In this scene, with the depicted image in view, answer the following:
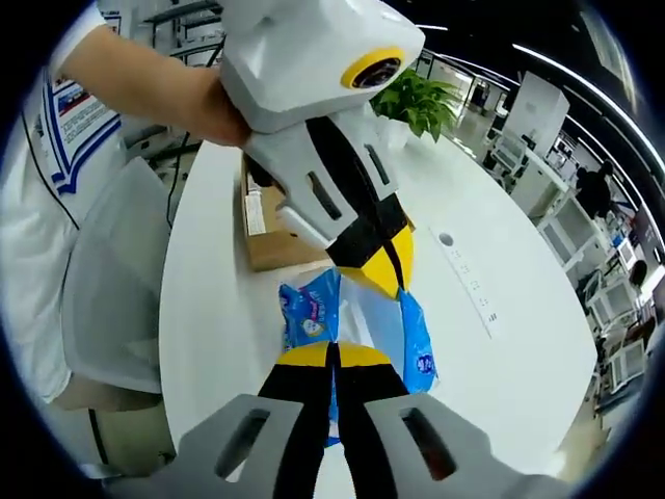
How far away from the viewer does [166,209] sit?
0.393 meters

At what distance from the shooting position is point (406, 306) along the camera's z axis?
0.138 meters

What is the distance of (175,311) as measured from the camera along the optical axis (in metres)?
0.278

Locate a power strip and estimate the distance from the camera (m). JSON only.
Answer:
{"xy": [472, 281], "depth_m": 0.398}

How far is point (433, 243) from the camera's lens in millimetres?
452

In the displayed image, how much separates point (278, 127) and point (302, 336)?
0.119 m

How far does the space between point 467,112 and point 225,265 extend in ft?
21.518

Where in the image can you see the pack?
[358,323]

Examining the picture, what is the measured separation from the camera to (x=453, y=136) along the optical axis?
3646 millimetres

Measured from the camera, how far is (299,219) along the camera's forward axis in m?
0.100

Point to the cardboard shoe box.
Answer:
(272, 224)

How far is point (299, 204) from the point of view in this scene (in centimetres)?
9.6

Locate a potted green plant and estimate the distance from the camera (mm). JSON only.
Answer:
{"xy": [421, 99], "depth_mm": 527}

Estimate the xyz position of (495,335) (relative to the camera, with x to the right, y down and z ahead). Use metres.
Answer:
(0.320, 0.178, 0.319)

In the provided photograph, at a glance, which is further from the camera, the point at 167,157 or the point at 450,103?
the point at 167,157

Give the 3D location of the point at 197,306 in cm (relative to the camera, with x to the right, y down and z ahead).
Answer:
(-21.8, 9.8, 29.4)

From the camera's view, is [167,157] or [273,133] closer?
[273,133]

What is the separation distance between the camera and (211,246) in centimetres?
36.9

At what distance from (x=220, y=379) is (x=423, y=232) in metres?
0.484

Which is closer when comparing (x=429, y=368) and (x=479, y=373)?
(x=429, y=368)

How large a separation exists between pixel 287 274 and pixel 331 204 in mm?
271
